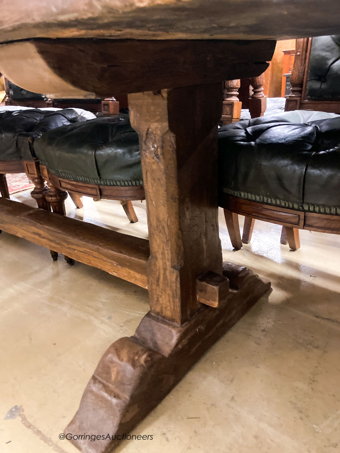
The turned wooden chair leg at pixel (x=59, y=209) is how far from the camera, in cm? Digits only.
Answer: 175.5
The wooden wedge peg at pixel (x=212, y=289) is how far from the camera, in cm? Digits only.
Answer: 124.8
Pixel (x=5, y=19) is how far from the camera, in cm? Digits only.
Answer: 83.5
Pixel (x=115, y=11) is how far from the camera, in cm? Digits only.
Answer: 79.9
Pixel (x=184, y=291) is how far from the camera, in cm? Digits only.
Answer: 124.4
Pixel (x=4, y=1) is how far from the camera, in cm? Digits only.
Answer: 83.2
